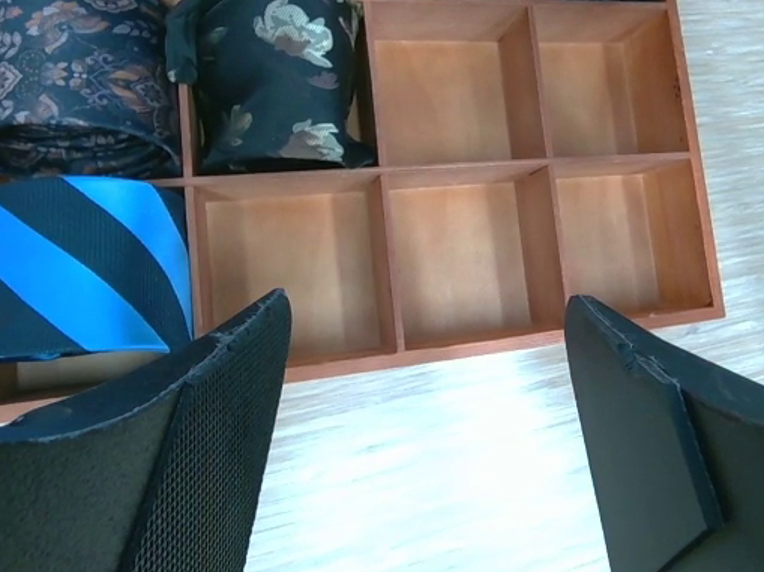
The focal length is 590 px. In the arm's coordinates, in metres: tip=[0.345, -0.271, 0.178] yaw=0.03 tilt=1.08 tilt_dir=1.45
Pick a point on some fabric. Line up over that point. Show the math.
Fabric: at (72, 87)
Where the gripper would land: (353, 327)
Gap right in the image: about -0.115 m
Gap up in the image: about 0.084 m
Image right, in the arm's axes = (cos(yaw), sin(yaw)) = (cos(0.03), sin(0.03)) = (1.000, 0.030)
Image up, in the arm's axes = (-sin(yaw), cos(yaw)) = (-0.030, 1.000)
Move = gap right * image right + gap up * image up = -0.115 * (1.000, 0.030) + 0.084 * (-0.030, 1.000) = (-0.118, 0.081) m
Goal = tip + move = (0.345, -0.271) + (-0.118, 0.081) = (0.227, -0.190) m
Distance to move = sqrt((-0.118)^2 + 0.081^2) = 0.143 m
Already lined up (within 0.02 m)? 0.143 >= 0.02, so no
